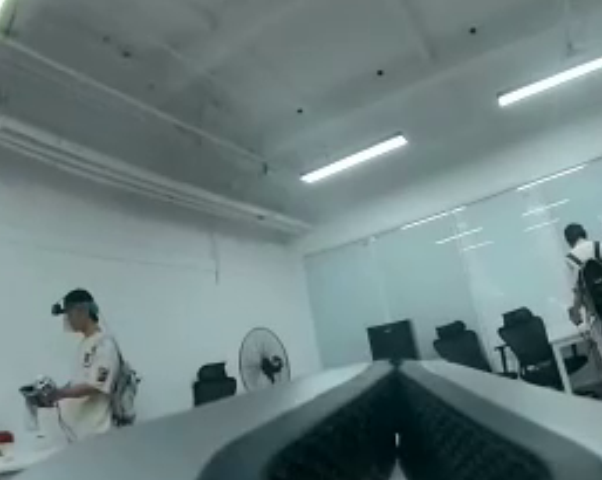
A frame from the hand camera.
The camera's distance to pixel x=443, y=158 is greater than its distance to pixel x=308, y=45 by 1.10 meters.
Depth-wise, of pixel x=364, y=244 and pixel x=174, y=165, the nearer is pixel x=174, y=165.
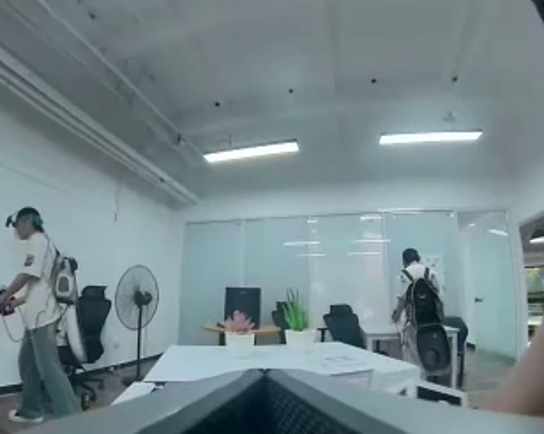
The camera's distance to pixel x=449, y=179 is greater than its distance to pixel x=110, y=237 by 0.67 meters.
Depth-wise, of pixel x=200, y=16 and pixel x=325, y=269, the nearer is pixel x=200, y=16.
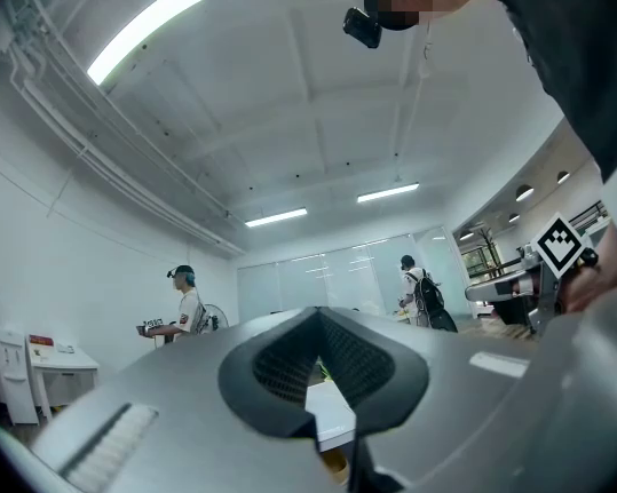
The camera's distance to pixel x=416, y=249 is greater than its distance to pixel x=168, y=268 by 1.15 meters.
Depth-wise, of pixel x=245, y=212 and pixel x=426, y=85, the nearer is pixel x=426, y=85.
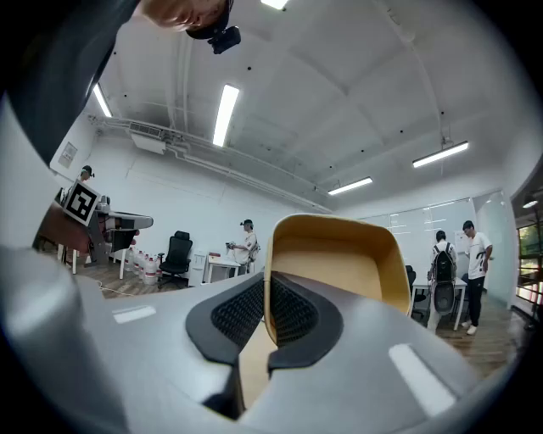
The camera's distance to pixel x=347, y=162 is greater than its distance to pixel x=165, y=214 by 0.78 meters.
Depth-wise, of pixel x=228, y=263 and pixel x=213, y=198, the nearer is pixel x=228, y=263.
